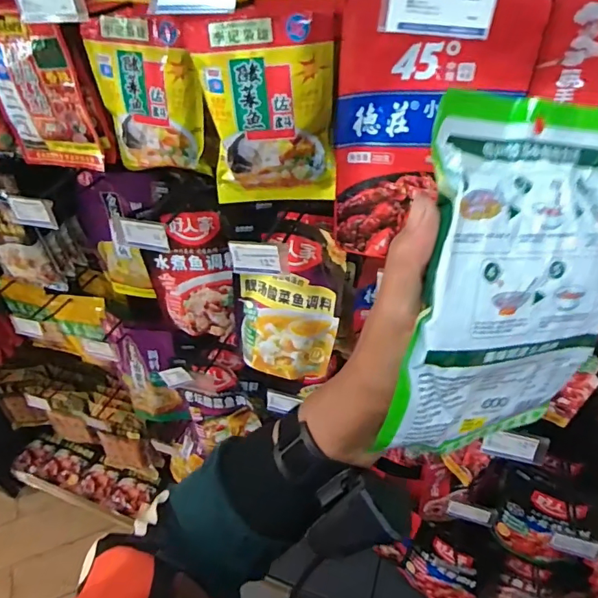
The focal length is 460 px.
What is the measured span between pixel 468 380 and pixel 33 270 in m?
0.874

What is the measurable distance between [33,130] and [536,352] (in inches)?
29.38

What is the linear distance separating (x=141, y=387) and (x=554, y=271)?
3.128 ft

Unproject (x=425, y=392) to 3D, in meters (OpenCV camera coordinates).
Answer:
(0.070, 0.052, 0.258)

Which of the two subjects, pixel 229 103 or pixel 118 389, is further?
pixel 118 389

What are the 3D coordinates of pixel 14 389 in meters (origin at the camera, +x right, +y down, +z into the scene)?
(-0.858, 0.272, 1.384)

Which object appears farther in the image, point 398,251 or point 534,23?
point 534,23

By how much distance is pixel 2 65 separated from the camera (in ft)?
2.056

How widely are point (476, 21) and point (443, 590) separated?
3.983ft

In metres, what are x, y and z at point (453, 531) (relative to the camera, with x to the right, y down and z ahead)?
(0.336, 0.506, 1.016)

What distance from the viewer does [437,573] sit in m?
1.109

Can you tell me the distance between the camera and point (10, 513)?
1.564 m

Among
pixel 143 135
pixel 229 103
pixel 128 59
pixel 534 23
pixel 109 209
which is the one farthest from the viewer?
pixel 109 209

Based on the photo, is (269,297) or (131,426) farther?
(131,426)

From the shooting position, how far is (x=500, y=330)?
248 millimetres

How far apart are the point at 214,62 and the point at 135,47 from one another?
13.9 cm

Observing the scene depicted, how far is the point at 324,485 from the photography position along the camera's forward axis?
12.14 inches

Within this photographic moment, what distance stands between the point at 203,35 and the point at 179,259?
1.205ft

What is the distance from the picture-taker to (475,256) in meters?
0.230

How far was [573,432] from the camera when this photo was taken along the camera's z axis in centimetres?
92.4

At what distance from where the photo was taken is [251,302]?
0.757m

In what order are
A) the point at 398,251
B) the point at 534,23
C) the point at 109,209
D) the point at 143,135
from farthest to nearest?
1. the point at 109,209
2. the point at 143,135
3. the point at 534,23
4. the point at 398,251

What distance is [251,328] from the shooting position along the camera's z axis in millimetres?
759
